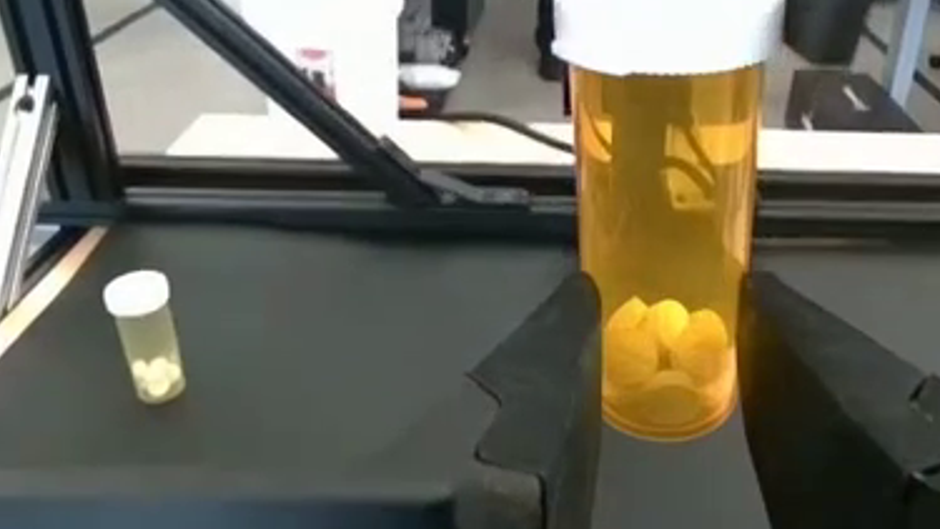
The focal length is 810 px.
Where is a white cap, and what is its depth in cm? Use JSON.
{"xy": [663, 13], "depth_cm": 9.0}
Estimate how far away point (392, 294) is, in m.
0.487
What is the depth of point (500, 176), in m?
0.589
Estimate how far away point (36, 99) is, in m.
0.489
